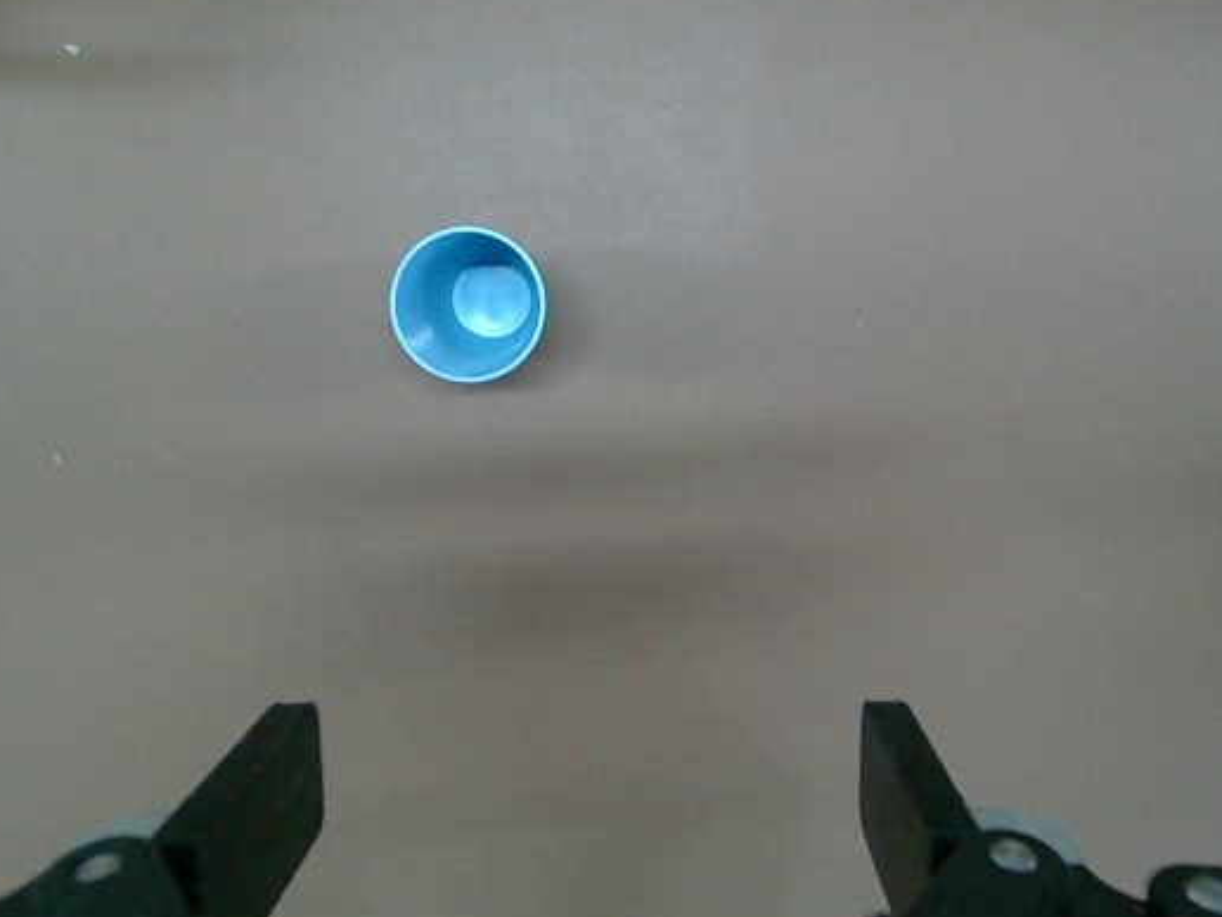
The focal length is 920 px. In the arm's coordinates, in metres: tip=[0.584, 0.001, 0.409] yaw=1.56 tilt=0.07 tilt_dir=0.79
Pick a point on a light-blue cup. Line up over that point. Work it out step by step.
Light-blue cup: pixel (467, 287)
Spot straight below the gripper: (601, 383)
Error right in the picture: about -0.079 m
Error up in the picture: about 0.062 m
Picture right, in the arm's axes = (cos(yaw), sin(yaw)) = (cos(1.56), sin(1.56)) = (0.011, 1.000)
Picture up, in the arm's axes = (-sin(yaw), cos(yaw)) = (-1.000, 0.011)
Move = error right * picture right + error up * picture up = -0.079 * (0.011, 1.000) + 0.062 * (-1.000, 0.011) = (-0.063, -0.078) m
Goal = tip + move = (0.584, 0.001) + (-0.063, -0.078) = (0.521, -0.077) m
Distance to move = sqrt((-0.063)^2 + (-0.078)^2) = 0.100 m
Lined up before moving (within 0.02 m)? 0.100 >= 0.02, so no
